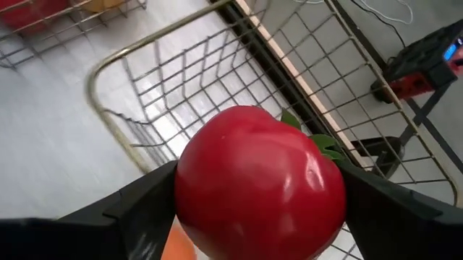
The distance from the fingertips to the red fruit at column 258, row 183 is 1 inch.
